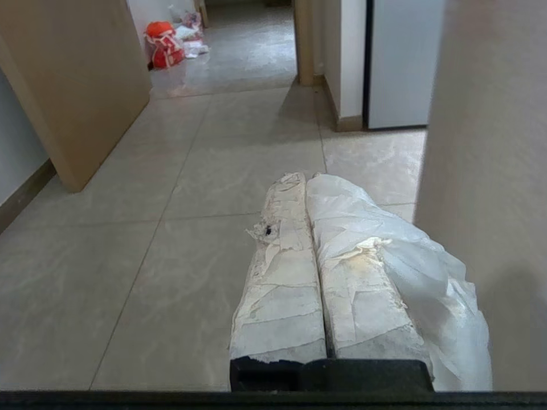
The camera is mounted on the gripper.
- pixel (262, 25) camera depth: 3.7 m
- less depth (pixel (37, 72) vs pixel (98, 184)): Pixel (37, 72)
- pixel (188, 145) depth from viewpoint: 1.7 m
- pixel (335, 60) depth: 1.6 m
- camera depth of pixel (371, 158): 1.5 m
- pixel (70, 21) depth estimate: 1.5 m
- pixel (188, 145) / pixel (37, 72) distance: 0.6 m
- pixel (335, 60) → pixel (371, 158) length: 0.5 m
